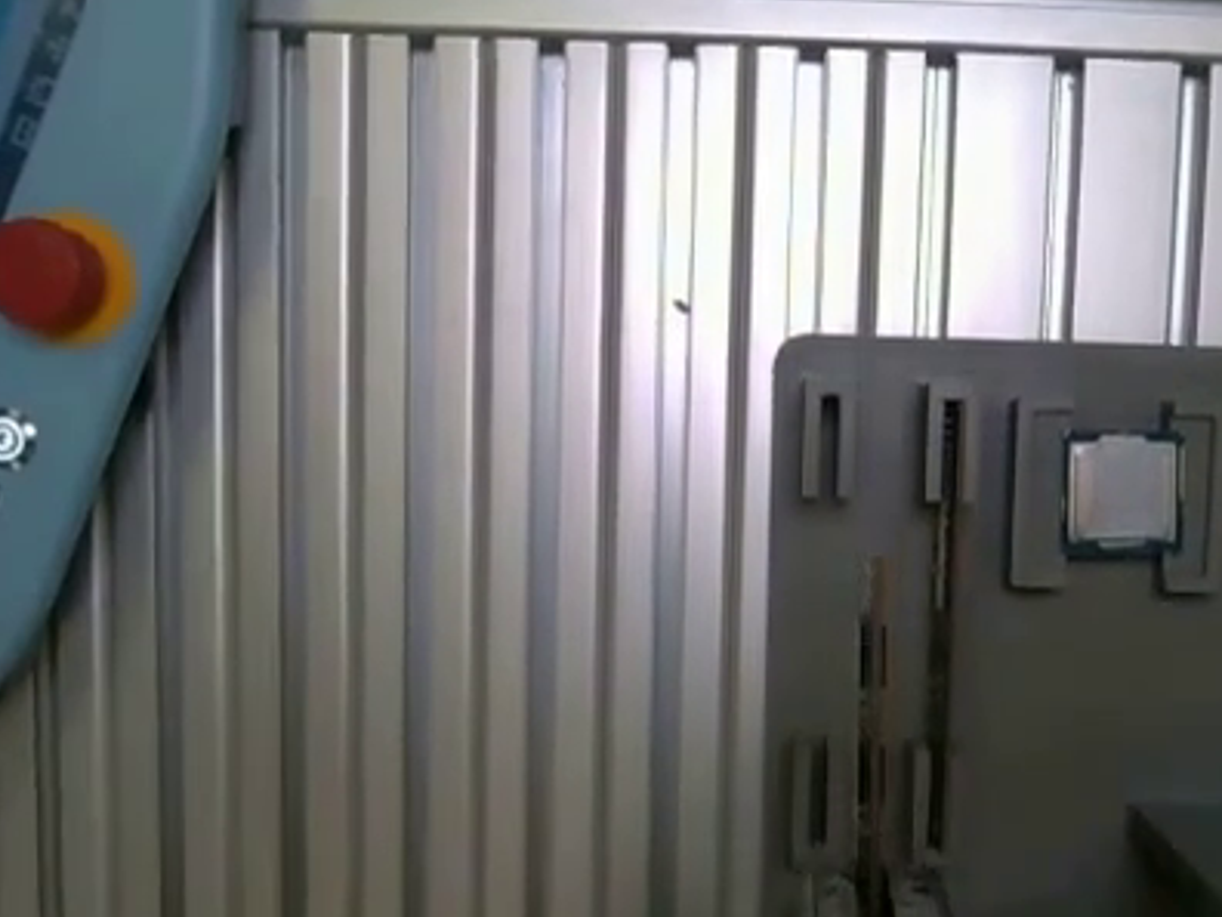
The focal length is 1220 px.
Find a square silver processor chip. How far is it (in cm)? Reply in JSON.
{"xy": [1124, 477], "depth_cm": 36.1}
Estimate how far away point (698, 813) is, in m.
0.389
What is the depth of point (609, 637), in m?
0.383
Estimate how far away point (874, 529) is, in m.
0.372
